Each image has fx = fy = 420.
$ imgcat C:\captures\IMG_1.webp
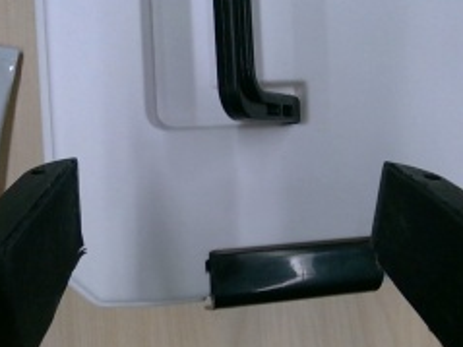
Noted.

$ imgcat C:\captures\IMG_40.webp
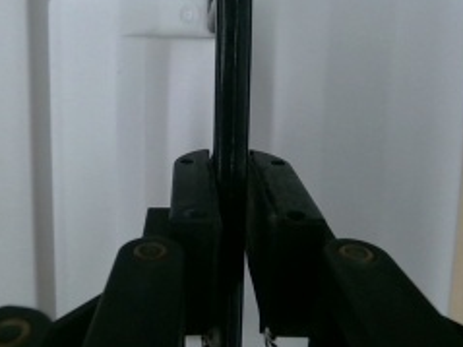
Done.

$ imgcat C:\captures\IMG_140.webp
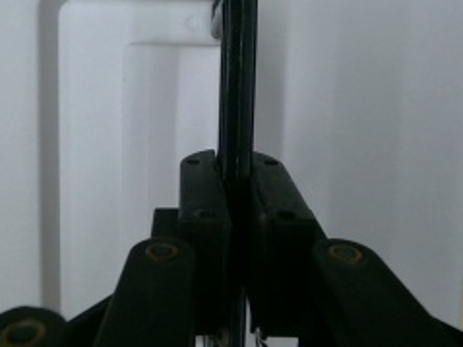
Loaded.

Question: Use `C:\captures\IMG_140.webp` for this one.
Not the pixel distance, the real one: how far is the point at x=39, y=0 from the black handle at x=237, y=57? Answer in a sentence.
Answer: The vector from the point at x=39, y=0 to the black handle at x=237, y=57 has a length of 3.0 inches.

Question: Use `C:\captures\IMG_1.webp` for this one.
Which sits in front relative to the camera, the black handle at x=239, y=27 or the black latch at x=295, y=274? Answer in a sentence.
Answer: Weighing the black handle at x=239, y=27 against the black latch at x=295, y=274 for camera distance, the nearer is the black handle.

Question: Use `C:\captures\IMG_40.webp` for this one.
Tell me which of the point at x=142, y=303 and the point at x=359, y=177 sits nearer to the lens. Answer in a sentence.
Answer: Out of the point at x=142, y=303 and the point at x=359, y=177, closest to the camera is the point at x=142, y=303.

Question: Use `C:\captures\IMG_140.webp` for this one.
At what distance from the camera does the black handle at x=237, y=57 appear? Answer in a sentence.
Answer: Relative to the camera, the black handle at x=237, y=57 sits at a depth of 3.4 inches.

